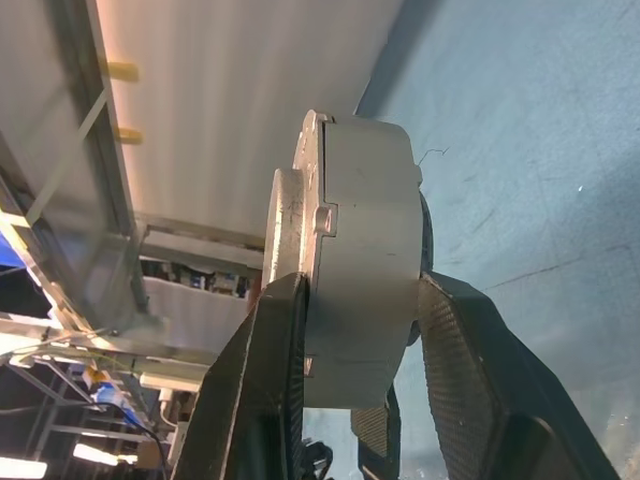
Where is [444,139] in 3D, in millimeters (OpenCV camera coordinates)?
(100, -81, 343)

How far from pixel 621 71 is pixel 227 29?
2.017 feet

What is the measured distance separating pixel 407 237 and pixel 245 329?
0.139 feet

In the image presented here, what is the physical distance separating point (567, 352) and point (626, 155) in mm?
84

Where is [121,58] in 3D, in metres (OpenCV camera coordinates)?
(-0.334, -0.306, 0.702)

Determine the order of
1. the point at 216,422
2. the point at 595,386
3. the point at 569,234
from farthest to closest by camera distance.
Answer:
the point at 569,234, the point at 595,386, the point at 216,422

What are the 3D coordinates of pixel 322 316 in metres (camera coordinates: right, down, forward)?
(0.001, 0.017, 0.097)

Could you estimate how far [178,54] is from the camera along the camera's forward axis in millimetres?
701

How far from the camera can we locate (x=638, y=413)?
14.7cm

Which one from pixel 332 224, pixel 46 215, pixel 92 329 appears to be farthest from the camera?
pixel 92 329

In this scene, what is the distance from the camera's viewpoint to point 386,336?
0.328 ft

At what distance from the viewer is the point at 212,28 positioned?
26.12 inches

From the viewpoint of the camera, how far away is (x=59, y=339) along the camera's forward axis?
820 mm

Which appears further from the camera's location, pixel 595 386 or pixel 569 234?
pixel 569 234

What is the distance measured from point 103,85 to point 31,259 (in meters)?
0.301

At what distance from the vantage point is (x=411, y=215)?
0.324ft

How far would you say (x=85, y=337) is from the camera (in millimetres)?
846

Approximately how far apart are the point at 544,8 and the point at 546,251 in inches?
5.84

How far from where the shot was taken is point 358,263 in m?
0.095

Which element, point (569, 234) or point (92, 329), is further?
point (92, 329)

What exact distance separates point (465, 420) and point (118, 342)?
3.141 feet

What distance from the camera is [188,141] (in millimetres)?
860

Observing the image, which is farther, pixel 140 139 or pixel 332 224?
pixel 140 139
